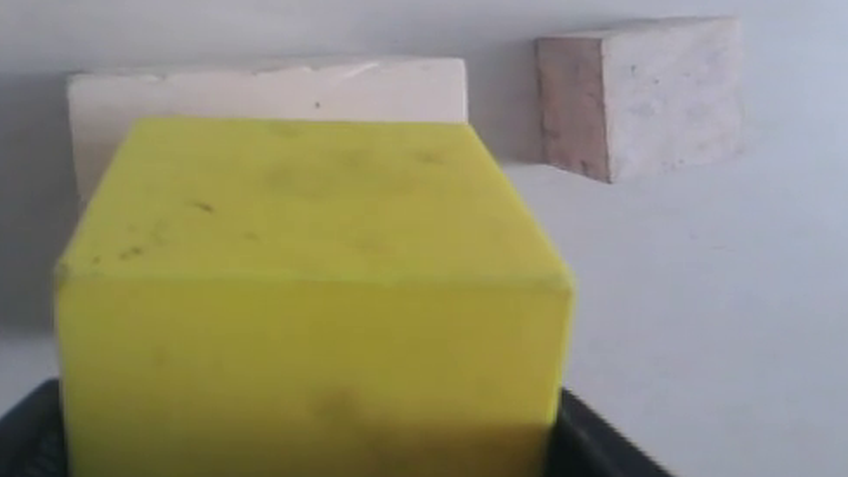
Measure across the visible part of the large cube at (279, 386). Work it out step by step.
Actual span ~ 5.8 cm
Opposite edges: (65, 386), (557, 386)
Span in pixels = 557 - 65 = 492 px
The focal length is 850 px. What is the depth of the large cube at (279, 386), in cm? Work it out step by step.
Depth = focal length * actual span / span in pixels = 850 * 5.8 / 492 = 10.0 cm
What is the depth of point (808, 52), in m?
0.273
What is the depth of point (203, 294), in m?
0.095
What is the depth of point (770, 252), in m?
0.285
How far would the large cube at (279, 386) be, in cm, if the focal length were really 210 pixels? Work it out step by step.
Depth = focal length * actual span / span in pixels = 210 * 5.8 / 492 = 2.5 cm
